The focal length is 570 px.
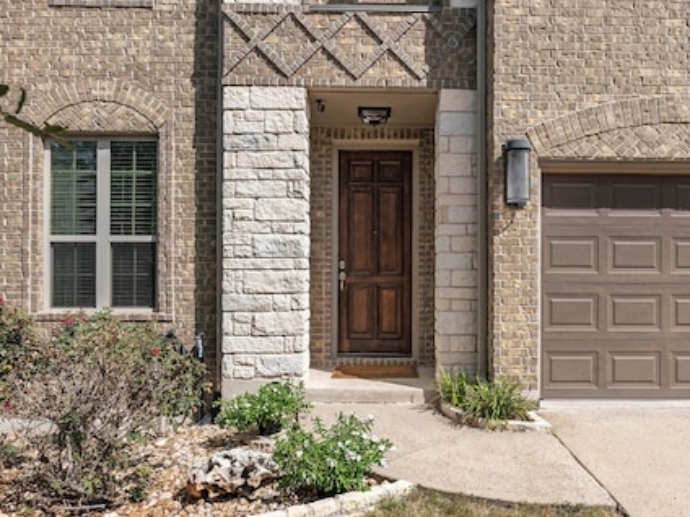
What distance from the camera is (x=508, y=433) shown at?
455cm

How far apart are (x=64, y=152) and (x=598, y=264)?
566 centimetres

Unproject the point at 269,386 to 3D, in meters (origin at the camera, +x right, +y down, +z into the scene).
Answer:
(-0.64, 1.10, 4.86)

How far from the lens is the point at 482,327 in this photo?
5.55 m

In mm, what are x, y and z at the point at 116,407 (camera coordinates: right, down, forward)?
(-1384, 914, 3553)

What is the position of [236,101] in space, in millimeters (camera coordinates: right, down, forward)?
(-1051, -1545, 5834)

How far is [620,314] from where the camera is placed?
5.42 metres

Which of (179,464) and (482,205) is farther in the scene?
(482,205)

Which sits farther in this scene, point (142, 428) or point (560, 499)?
point (142, 428)

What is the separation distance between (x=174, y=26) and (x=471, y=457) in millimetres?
5112

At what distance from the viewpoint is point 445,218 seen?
224 inches

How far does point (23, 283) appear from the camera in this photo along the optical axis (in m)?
6.11

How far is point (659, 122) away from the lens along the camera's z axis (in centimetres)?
527

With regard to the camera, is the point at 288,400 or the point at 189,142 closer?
the point at 288,400

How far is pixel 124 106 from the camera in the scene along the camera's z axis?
240 inches

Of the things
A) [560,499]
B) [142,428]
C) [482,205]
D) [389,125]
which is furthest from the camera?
[389,125]

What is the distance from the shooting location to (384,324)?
22.8 feet

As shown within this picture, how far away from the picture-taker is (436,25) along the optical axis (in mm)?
5732

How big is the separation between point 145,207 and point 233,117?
1356mm

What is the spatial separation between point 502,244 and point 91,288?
426 centimetres

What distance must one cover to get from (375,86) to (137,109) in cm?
244

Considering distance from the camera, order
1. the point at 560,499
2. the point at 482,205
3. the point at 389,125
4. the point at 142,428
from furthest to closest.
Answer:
the point at 389,125, the point at 482,205, the point at 142,428, the point at 560,499

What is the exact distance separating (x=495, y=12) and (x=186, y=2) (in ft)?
10.3
